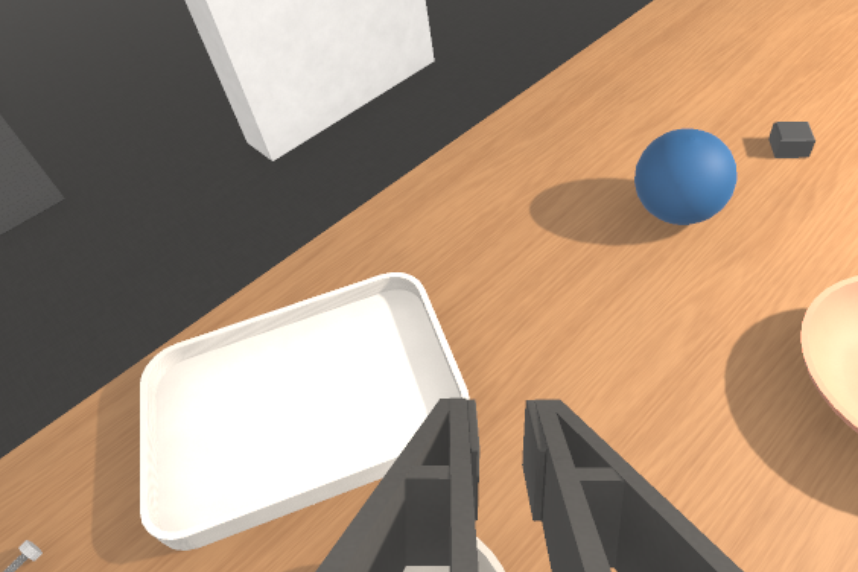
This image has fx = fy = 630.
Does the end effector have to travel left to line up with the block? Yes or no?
No.

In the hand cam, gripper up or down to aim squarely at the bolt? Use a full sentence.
To aim directly at the bolt, the end effector must shift, in its own camera frame, down.

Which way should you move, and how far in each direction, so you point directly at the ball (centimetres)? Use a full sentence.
Relative to where the gripper currently aims, the ball lies 12.3 cm to the right and 0.2 cm up.

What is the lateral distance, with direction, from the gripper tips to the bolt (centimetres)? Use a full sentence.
The sideways correction needed to align the end effector with the bolt is 20.2 cm to the left.

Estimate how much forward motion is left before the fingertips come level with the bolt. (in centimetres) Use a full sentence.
The remaining forward travel before the fingers are even with the bolt is 14.1 cm.

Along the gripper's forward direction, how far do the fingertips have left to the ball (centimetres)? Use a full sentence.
The forward distance from the fingertips along the gripper's axis to the ball is 25.0 cm.

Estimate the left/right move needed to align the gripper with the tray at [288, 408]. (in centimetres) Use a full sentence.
The lateral shift required before the jaws line up with the tray is 9.2 cm to the left.

